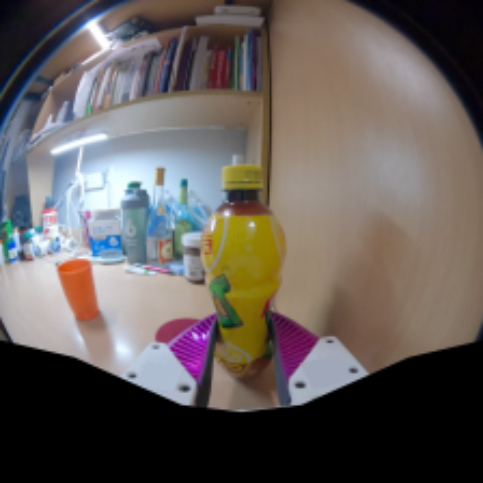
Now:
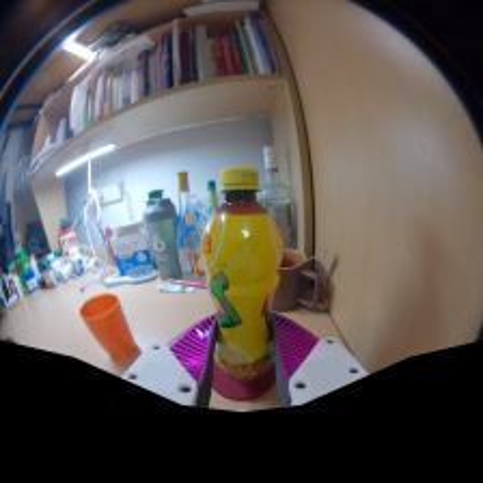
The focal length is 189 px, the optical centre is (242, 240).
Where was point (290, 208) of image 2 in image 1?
hidden
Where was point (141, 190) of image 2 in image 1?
[121, 181]
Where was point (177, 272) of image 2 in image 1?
[143, 258]
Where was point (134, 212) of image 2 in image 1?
[112, 200]
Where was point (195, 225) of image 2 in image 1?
[164, 216]
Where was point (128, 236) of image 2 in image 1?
[104, 220]
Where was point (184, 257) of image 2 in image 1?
[151, 244]
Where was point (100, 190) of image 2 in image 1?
[85, 176]
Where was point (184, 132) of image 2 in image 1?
[169, 133]
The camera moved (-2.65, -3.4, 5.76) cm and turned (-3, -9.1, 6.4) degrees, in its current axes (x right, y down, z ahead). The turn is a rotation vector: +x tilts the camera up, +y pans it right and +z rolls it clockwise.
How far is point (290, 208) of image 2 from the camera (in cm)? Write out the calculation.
Same point in image 1: hidden, so can't triangulate
Depth ≈ 40.8 cm
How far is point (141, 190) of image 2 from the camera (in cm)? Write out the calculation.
Same point in image 1: (121, 181)
Lens distortion: too large to triangulate
Depth ≈ 70.9 cm
